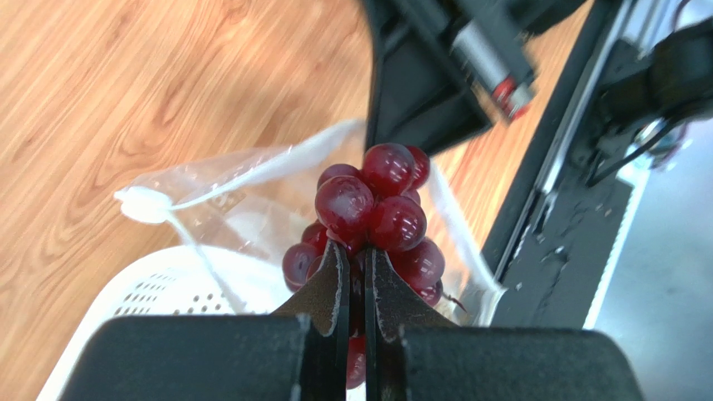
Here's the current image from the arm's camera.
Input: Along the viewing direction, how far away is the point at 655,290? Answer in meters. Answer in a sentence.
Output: It's 0.455 metres away.
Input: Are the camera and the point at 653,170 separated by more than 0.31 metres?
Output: yes
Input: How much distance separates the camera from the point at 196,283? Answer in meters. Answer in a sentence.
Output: It's about 0.339 metres away.
